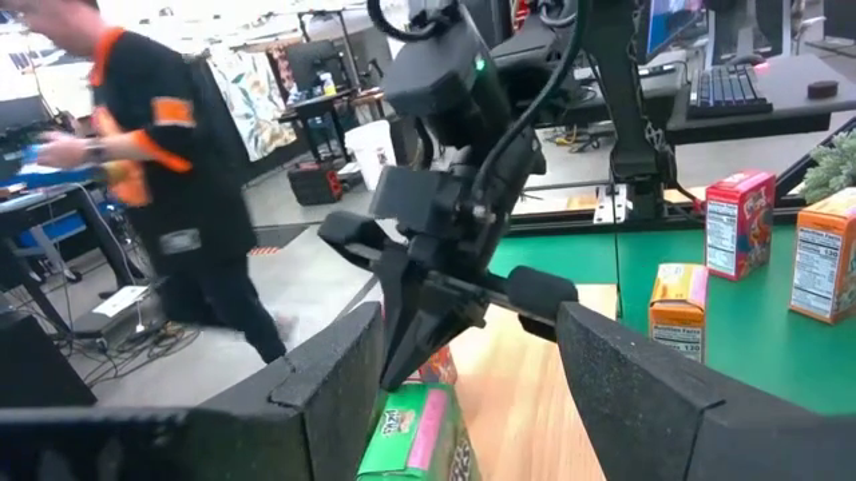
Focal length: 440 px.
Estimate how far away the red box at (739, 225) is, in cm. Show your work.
Real span ≈ 13.4 cm
Edge pixels: (737, 280), (741, 173)
Span in the image = sqrt((741 - 737)^2 + (280 - 173)^2) = 107 px
Depth = focal length * real span / span in the image = 440 * 13.4 / 107 = 55.1 cm
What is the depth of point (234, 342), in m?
2.456
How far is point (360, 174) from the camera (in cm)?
473.4
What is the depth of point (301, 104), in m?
4.419
